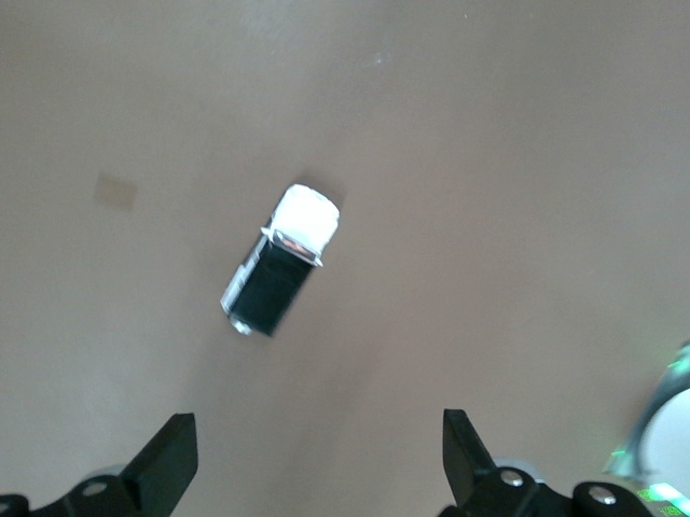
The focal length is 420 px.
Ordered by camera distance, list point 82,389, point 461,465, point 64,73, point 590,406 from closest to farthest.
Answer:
1. point 461,465
2. point 64,73
3. point 82,389
4. point 590,406

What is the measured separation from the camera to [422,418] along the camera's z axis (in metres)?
0.449

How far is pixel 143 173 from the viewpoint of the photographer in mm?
338

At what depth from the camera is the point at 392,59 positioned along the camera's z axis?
36.0 centimetres

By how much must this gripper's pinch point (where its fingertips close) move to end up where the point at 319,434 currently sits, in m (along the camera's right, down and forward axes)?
(-0.019, 0.113, 0.262)

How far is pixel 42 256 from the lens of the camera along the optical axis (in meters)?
0.334

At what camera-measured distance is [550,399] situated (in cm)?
48.3

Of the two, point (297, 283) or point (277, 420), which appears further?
point (277, 420)

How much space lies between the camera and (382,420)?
0.439m

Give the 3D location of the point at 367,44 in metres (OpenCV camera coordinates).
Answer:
(0.016, -0.186, 0.353)

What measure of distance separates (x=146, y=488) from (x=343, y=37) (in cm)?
34.7

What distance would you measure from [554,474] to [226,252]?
0.473 m

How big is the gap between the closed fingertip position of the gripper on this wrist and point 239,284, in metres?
0.204

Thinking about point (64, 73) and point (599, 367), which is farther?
point (599, 367)

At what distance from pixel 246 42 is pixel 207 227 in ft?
0.505

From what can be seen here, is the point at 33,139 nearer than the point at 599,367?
Yes

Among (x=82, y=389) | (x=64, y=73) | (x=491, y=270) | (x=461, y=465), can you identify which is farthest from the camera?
(x=491, y=270)

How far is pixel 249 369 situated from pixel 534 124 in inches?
14.22

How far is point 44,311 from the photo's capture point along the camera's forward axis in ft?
1.129

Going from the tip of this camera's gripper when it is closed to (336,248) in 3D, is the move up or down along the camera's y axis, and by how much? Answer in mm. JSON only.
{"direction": "up", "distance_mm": 76}

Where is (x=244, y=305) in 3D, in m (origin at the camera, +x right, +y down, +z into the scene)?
(-0.086, 0.035, 0.345)

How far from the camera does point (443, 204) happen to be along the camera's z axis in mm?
400

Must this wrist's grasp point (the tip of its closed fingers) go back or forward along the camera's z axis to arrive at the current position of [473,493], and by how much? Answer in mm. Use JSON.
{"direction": "back", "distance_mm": 63}

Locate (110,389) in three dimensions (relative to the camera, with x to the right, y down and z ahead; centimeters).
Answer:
(-21.2, 11.3, 37.0)

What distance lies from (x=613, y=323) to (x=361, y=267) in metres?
0.312

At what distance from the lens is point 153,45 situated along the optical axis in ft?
1.047

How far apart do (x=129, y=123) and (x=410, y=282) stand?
280mm
